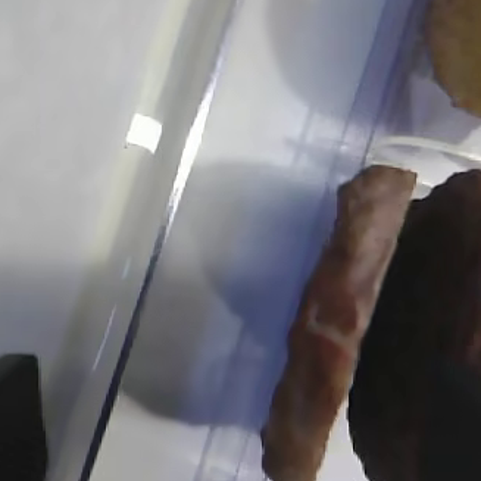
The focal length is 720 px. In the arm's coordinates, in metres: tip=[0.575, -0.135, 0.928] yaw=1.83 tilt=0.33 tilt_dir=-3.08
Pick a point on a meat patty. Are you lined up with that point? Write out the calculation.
Meat patty: at (467, 291)
Where the gripper would land: (210, 298)
Gap right in the image ≈ 0.057 m
Gap up in the image ≈ 0.012 m
Image right, in the arm's axes = (cos(yaw), sin(yaw)) = (cos(1.83), sin(1.83)) = (-0.256, 0.967)
Image up, in the arm's axes = (-sin(yaw), cos(yaw)) = (-0.967, -0.256)
Move = gap right × image right + gap up × image up = 0.057 × (-0.256, 0.967) + 0.012 × (-0.967, -0.256) = (-0.026, 0.052) m
Target = tip + move = (0.575, -0.135) + (-0.026, 0.052) = (0.549, -0.083) m
Distance to move = √((-0.026)² + 0.052²) = 0.058 m
Lined up (within 0.02 m)? 0.058 ≥ 0.02, so no
